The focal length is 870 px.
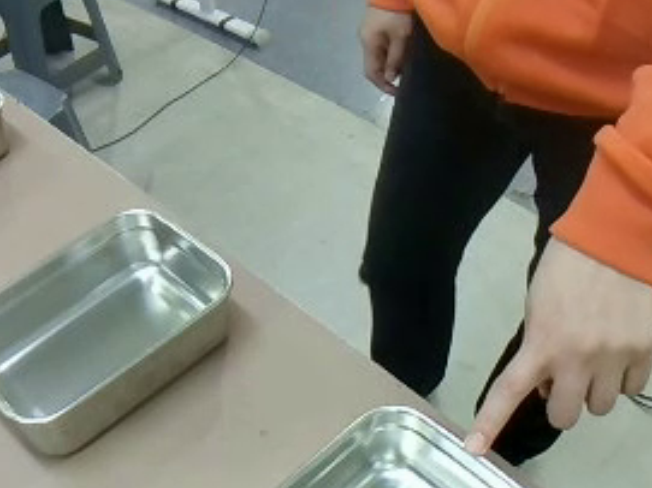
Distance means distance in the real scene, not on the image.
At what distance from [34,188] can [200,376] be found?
0.913 feet

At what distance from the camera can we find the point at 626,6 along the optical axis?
718 millimetres

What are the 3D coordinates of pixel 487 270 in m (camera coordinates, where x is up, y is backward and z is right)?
(-0.054, -1.923, 0.361)

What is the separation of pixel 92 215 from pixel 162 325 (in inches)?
5.98

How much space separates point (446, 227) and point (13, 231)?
23.13 inches

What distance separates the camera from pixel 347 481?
1.691 ft

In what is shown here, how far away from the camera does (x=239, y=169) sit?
2.21 meters

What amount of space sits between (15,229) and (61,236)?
4.7 centimetres

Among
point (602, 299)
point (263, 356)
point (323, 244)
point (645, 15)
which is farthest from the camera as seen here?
point (323, 244)

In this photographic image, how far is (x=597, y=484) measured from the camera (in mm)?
1519

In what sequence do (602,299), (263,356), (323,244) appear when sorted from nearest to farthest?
(602,299)
(263,356)
(323,244)

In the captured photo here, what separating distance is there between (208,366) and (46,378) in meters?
0.12

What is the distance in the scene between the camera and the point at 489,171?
41.34 inches

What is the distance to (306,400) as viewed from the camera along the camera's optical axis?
1.912ft

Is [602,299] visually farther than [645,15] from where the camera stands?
No

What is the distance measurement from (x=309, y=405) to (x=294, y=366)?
1.36 inches

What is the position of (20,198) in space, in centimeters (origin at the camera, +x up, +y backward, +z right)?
(4.7, -75.0, -27.4)

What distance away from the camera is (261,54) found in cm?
259.0

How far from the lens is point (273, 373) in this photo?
1.967ft

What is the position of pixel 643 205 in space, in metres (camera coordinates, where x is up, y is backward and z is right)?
(0.027, -0.488, 0.186)

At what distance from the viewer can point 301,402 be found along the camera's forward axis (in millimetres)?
581

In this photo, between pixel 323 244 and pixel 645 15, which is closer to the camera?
pixel 645 15
